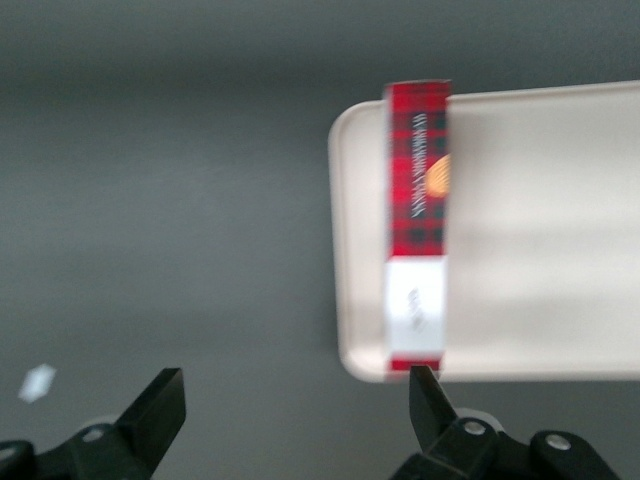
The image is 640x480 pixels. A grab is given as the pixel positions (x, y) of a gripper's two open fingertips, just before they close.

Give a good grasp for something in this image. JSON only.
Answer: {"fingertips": [[371, 243], [452, 241]]}

